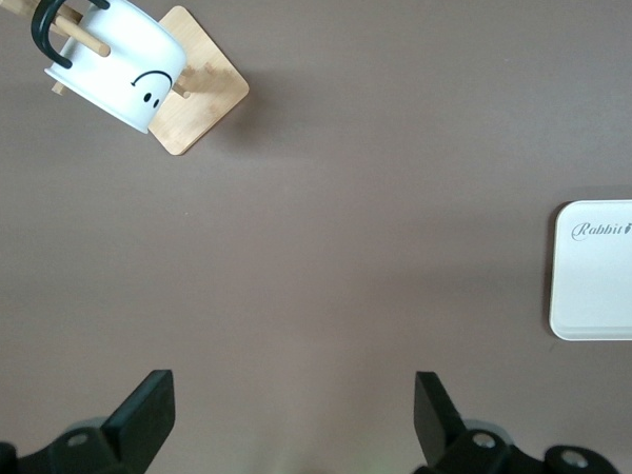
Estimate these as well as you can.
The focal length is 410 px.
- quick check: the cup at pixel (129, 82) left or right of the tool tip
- Left
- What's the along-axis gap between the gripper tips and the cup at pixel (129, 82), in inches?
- Roughly 8 inches
